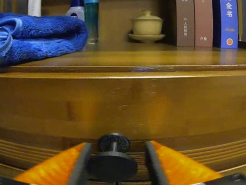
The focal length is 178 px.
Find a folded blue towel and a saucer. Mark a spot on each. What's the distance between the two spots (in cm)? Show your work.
Folded blue towel: pixel (16, 37), depth ≈ 16.8 cm
Saucer: pixel (147, 38), depth ≈ 38.5 cm
Offset in the image plane ≈ 17.9 cm
Depth offset = 38.5 − 16.8 = 21.7 cm
Straight-line distance = √(offset in the image plane² + depth offset²) = √(17.9² + 21.7²) = 28.1 cm
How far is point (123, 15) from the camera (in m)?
0.46
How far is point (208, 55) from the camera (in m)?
0.19
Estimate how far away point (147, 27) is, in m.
0.38
